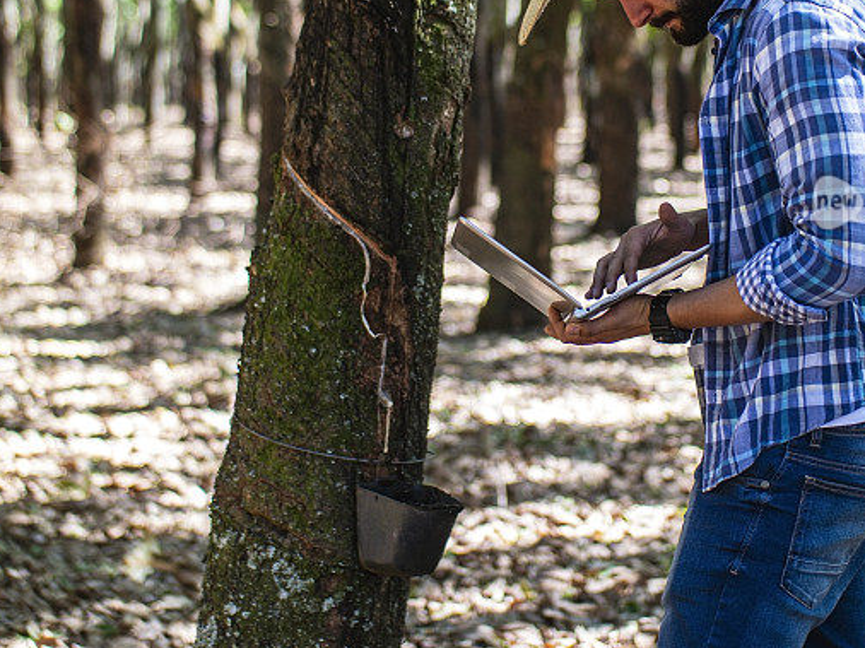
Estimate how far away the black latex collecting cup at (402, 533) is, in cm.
283.0
